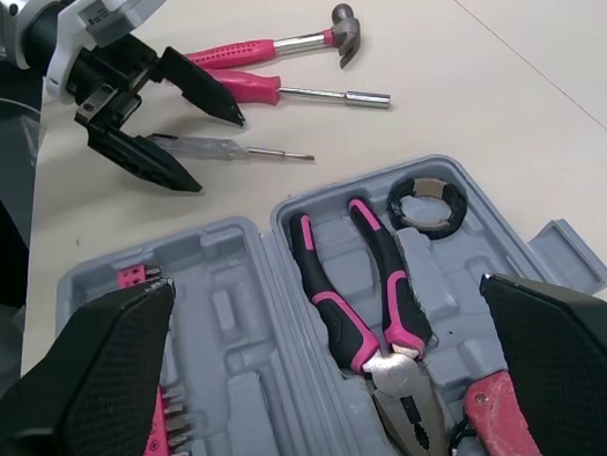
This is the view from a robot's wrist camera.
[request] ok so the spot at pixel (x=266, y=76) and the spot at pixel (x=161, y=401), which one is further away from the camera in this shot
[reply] The spot at pixel (x=266, y=76), it's more distant.
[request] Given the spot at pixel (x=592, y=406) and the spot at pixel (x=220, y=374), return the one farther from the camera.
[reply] That would be the spot at pixel (x=220, y=374).
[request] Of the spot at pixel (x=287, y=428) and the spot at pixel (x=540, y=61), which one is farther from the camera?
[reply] The spot at pixel (x=540, y=61) is the farther one.
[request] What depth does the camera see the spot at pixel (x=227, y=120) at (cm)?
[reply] It's 36.2 cm away.
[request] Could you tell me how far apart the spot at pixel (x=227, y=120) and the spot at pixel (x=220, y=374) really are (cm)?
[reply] Looks like 21.3 cm.
